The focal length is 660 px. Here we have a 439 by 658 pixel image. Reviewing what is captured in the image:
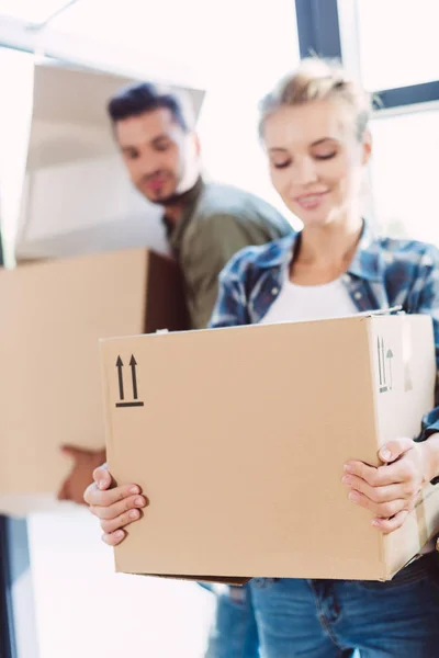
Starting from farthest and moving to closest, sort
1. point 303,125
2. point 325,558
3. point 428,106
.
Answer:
point 428,106 → point 303,125 → point 325,558

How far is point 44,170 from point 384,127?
0.80 metres

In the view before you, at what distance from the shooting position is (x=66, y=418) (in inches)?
57.0

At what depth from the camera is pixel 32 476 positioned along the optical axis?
4.83 ft

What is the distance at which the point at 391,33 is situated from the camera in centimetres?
145

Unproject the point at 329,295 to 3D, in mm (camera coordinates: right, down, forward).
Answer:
(189, -57, 1121)

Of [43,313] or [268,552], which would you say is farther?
[43,313]

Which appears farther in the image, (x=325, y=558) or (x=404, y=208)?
(x=404, y=208)

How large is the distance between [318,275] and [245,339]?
39 centimetres

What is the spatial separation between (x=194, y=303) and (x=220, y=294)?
224 millimetres

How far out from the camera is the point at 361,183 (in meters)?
1.26

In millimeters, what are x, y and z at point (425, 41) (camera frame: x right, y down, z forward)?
(442, -619, 1409)

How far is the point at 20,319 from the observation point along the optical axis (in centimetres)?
147

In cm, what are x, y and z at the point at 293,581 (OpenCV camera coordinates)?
(12, 40, 103)

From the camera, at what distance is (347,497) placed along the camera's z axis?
0.79 metres

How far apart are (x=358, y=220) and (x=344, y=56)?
47cm

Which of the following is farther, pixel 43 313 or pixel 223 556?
pixel 43 313

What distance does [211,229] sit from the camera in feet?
4.71

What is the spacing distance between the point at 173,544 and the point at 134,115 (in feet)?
3.31

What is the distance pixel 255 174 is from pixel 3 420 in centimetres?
80

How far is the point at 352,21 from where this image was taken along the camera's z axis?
1.46 m

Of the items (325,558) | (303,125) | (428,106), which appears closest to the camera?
(325,558)

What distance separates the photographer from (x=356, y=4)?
1.47 meters
